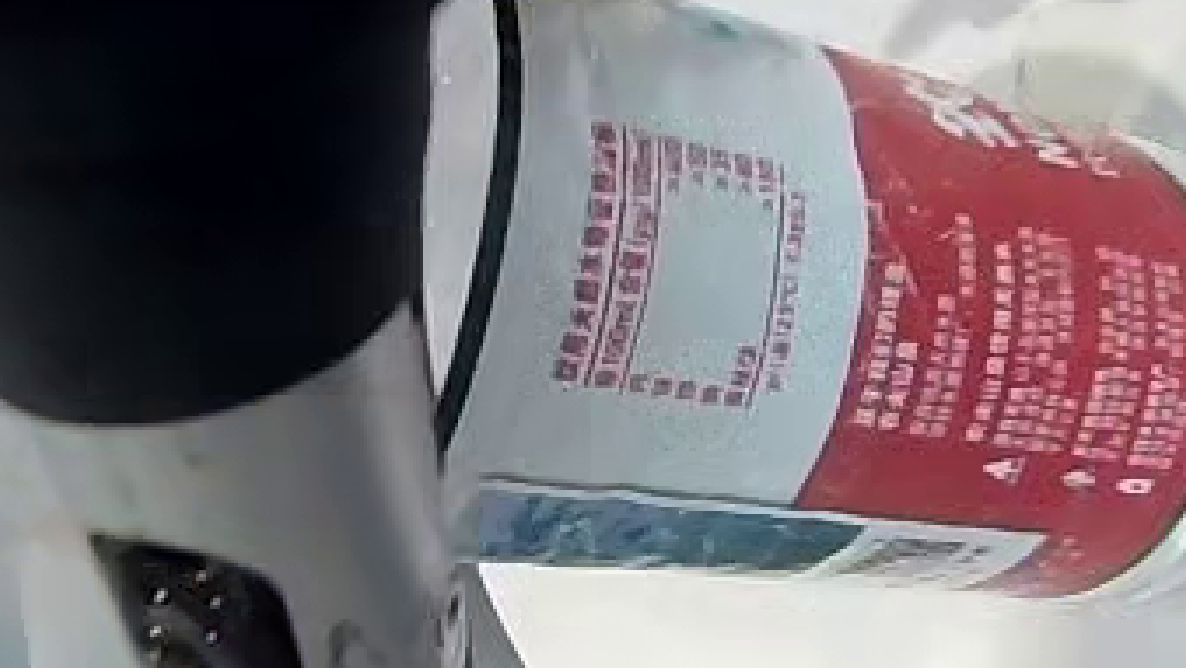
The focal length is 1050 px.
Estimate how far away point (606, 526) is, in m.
0.103
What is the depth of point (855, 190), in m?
0.103
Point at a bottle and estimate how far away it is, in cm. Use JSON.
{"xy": [788, 309], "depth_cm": 9.8}
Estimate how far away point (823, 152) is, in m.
0.103
